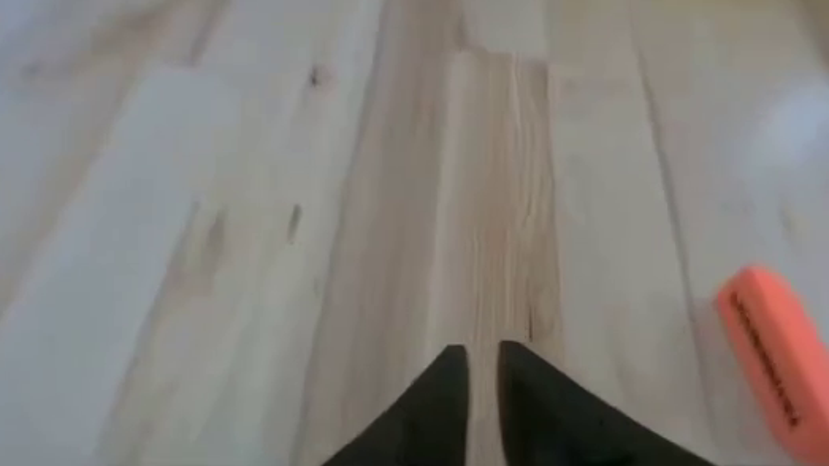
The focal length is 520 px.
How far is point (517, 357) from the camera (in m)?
0.098
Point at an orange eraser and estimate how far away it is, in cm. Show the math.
Position in the image: (825, 433)
Edge pixels: (755, 393), (828, 351)
Size in pixels = √((828 - 755)² + (393 - 351)²) = 84 px
Actual size ≈ 2.5 cm
Depth = focal length · actual size / size in pixels = 520 · 2.5 / 84 = 15.5 cm
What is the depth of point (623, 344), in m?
0.167
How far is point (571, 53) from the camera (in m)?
0.243
